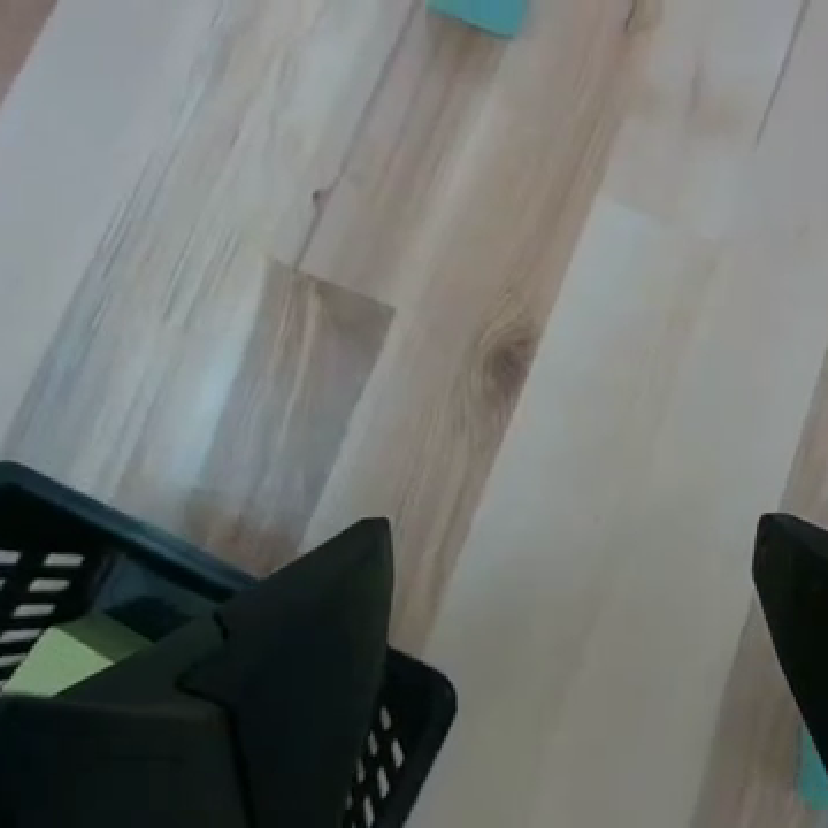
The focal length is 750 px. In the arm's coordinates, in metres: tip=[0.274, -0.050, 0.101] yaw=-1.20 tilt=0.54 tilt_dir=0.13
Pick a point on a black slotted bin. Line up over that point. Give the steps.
Black slotted bin: at (17, 573)
Going straight down, the gripper lands at: (488, 553)
Error right in the picture ~ -0.115 m
Error up in the picture ~ -0.005 m
Picture right, in the arm's axes = (cos(yaw), sin(yaw)) = (cos(-1.20), sin(-1.20)) = (0.362, -0.932)
Picture up, in the arm's axes = (-sin(yaw), cos(yaw)) = (0.932, 0.362)
Move = error right * picture right + error up * picture up = -0.115 * (0.362, -0.932) + (-0.005) * (0.932, 0.362) = (-0.046, 0.105) m
New position = tip + move = (0.274, -0.050) + (-0.046, 0.105) = (0.228, 0.055) m
Distance to move = sqrt((-0.046)**2 + 0.105**2) = 0.115 m
Lined up before moving (within 0.02 m)? 0.115 >= 0.02, so no
